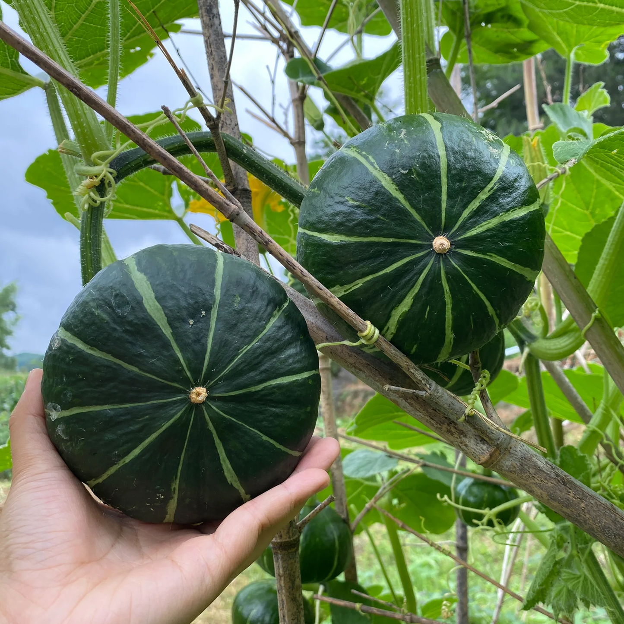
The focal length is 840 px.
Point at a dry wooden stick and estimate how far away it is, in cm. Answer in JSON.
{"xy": [426, 462], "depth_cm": 81.0}
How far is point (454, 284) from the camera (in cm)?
50.4
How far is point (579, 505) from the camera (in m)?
0.521
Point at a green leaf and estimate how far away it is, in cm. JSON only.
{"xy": [573, 36], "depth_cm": 76.7}
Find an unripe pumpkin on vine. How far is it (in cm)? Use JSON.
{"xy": [180, 385], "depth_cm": 49.7}
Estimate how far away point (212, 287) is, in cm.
51.0
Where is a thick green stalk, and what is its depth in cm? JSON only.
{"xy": [539, 404], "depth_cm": 68.2}
